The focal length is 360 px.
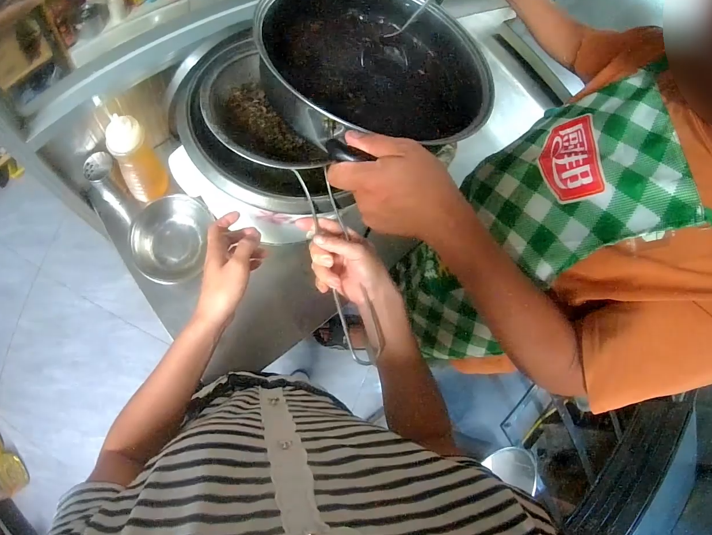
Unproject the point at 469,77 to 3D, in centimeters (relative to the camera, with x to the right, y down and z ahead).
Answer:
(18.1, -27.9, 45.9)

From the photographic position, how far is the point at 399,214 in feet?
1.066

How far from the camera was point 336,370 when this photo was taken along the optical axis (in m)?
1.481

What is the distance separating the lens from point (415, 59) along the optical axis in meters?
0.478

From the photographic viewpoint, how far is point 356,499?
0.211 m

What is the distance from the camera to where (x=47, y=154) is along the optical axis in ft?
1.230

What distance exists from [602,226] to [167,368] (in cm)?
48.8

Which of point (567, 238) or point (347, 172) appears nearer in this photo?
point (347, 172)

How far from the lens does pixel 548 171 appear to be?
0.390 metres

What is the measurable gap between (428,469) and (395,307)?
0.212 metres

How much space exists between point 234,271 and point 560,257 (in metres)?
0.362

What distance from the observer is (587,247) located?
0.327m

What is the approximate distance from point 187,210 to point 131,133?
0.581 feet

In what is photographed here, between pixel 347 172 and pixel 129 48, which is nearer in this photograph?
pixel 347 172

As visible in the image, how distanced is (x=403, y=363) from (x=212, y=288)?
24.1 cm

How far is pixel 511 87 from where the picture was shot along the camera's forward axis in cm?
99.9

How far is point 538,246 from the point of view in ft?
1.276

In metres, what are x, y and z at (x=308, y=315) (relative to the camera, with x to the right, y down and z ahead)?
(-0.181, 0.184, 1.350)

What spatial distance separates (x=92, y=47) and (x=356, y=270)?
1.390 m

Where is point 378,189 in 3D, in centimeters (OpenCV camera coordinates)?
(2.1, -6.8, 30.9)
